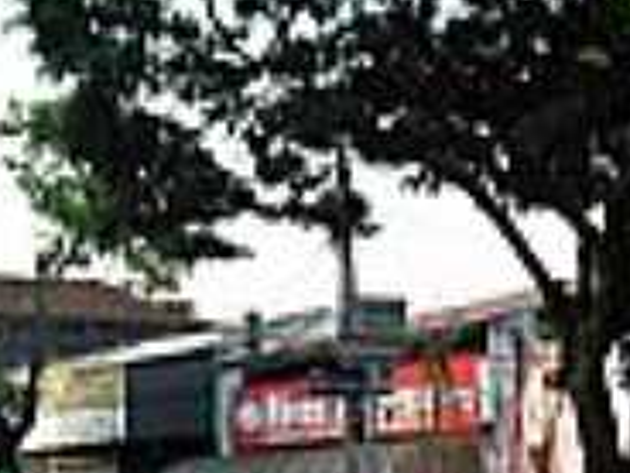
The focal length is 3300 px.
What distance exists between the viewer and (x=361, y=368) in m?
35.3

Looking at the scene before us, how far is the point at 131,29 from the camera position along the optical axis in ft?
81.7

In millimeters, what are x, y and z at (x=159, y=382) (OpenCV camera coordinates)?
(-3454, 3232, 73320)

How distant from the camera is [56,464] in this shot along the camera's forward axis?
78576 mm

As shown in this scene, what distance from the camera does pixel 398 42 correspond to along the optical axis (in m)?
24.6

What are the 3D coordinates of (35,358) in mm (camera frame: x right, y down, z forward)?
(-6147, 2678, 72636)

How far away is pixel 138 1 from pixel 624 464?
17.4ft

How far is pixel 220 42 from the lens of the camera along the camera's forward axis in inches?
989

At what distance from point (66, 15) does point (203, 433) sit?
156 ft

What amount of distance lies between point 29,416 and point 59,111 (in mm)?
44435

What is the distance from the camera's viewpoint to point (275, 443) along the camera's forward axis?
2674 inches

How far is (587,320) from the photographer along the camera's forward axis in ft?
85.4

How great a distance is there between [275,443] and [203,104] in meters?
42.5

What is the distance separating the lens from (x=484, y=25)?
2449 cm

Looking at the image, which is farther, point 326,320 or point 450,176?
point 326,320

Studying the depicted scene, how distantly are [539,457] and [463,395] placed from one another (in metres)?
3.56

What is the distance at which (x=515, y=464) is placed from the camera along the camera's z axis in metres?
59.7

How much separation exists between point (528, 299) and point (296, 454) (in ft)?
29.5

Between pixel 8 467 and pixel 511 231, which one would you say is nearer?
pixel 511 231

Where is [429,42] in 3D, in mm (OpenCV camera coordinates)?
(848, -1436, 24710)

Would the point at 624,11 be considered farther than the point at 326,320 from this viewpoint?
No
